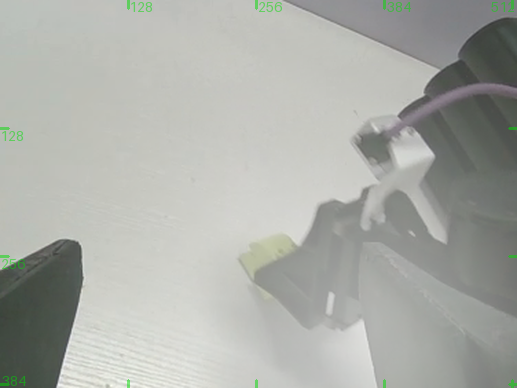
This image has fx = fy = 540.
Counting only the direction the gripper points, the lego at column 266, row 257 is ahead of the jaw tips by seventeen centimetres.
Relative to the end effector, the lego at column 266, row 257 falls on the right.
